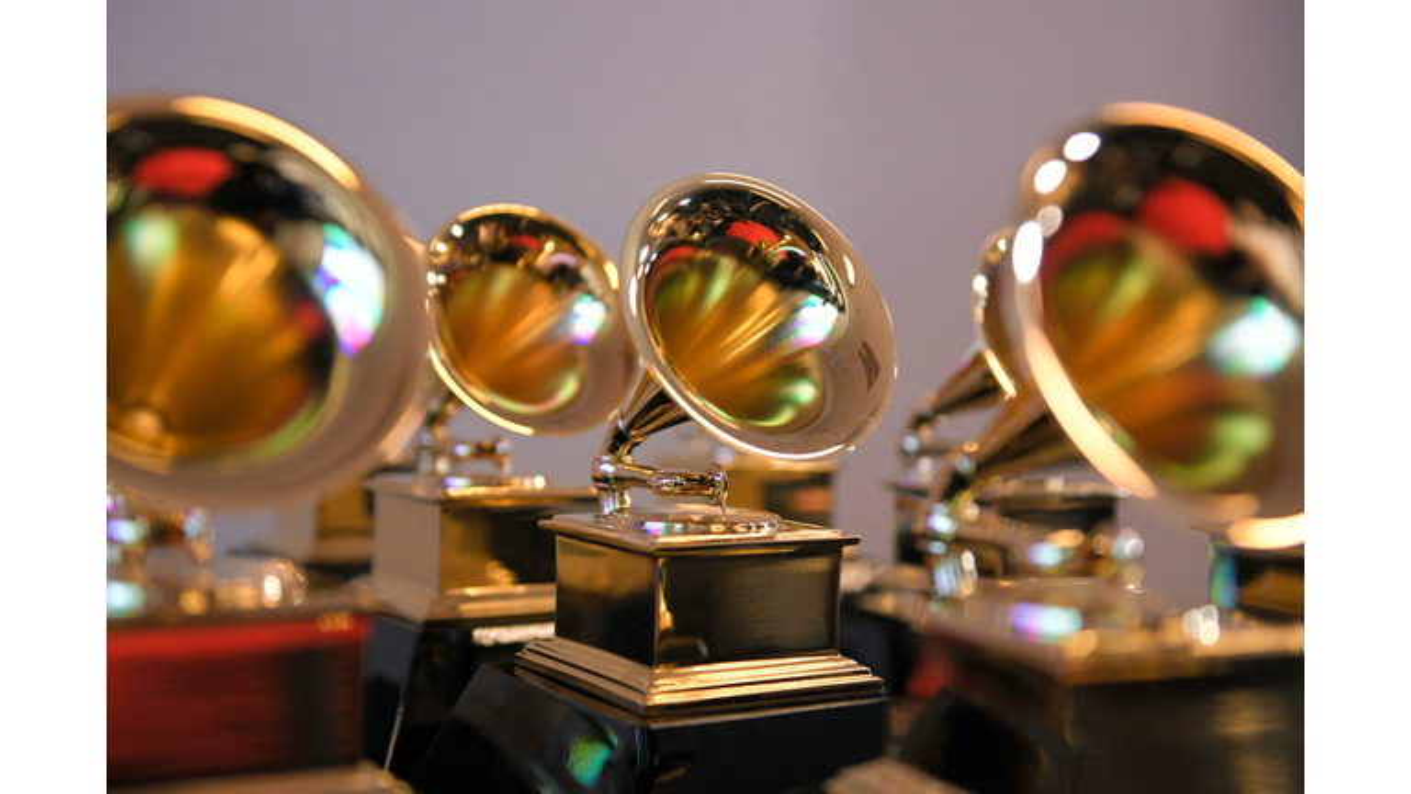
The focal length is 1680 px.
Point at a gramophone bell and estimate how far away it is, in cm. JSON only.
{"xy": [1171, 311], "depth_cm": 55.0}
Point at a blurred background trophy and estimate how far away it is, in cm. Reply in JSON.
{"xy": [471, 491], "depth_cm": 70.7}
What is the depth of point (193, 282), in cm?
45.7
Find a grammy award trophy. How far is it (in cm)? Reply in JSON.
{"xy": [239, 427], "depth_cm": 45.5}
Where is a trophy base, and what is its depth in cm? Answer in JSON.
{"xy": [699, 679], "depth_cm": 56.8}
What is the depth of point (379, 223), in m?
0.47
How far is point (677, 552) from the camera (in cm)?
57.1
